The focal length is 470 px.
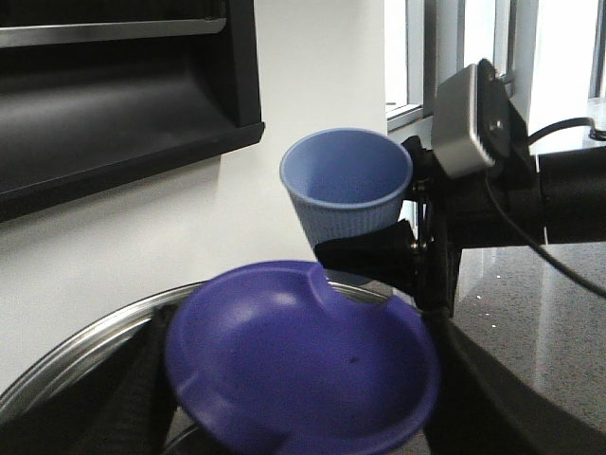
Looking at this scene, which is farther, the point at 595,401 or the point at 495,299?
the point at 495,299

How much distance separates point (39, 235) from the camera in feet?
1.394

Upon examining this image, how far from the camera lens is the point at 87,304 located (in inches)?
18.55

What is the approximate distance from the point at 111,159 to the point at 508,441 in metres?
0.396

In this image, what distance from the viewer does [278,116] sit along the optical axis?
0.637 meters

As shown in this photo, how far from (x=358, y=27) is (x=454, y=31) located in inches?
40.88

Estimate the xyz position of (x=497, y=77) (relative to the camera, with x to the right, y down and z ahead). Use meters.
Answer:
(0.113, -0.076, 0.273)

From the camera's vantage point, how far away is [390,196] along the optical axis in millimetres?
302

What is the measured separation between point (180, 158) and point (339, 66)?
0.361m

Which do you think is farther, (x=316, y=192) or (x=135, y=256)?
(x=135, y=256)

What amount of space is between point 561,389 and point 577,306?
0.191m

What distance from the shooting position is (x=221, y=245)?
1.949 feet

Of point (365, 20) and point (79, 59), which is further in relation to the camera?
point (365, 20)

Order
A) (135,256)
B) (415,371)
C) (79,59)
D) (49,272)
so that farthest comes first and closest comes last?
(135,256) > (49,272) > (79,59) > (415,371)

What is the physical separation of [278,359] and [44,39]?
34.6 cm

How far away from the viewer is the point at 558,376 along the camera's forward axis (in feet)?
1.862

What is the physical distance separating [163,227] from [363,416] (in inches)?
18.33

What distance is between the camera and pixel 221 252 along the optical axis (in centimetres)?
59.6

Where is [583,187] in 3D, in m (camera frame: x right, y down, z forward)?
(0.160, -0.012, 0.268)

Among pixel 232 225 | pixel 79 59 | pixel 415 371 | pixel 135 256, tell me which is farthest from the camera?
pixel 232 225

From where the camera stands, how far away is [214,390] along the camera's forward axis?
3.34 inches

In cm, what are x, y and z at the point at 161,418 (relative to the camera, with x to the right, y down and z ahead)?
(-2.7, 4.0, 9.0)

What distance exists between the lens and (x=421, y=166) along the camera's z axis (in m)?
0.328
